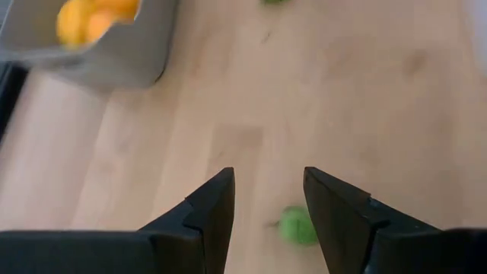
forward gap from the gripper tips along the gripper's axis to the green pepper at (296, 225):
4.5 centimeters
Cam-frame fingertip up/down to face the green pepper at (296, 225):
down
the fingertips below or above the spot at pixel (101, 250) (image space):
above
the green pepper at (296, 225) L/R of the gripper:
right
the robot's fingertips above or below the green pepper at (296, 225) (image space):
above
